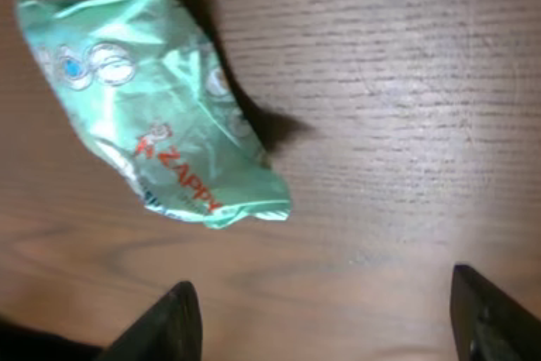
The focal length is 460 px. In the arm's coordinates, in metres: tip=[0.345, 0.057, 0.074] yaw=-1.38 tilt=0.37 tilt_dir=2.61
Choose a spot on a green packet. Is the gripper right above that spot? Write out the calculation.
Green packet: pixel (126, 57)
Where the gripper would land: (375, 85)
Gap right in the image ≈ -0.071 m
Gap up in the image ≈ 0.019 m
Image right, in the arm's axes = (cos(yaw), sin(yaw)) = (cos(-1.38), sin(-1.38)) = (0.190, -0.982)
Image up, in the arm's axes = (-sin(yaw), cos(yaw)) = (0.982, 0.190)
Move = gap right × image right + gap up × image up = -0.071 × (0.190, -0.982) + 0.019 × (0.982, 0.190) = (0.005, 0.073) m
New position = tip + move = (0.345, 0.057) + (0.005, 0.073) = (0.350, 0.130) m
Distance to move = √(0.005² + 0.073²) = 0.073 m
Lined up (within 0.02 m)? 0.073 ≥ 0.02, so no
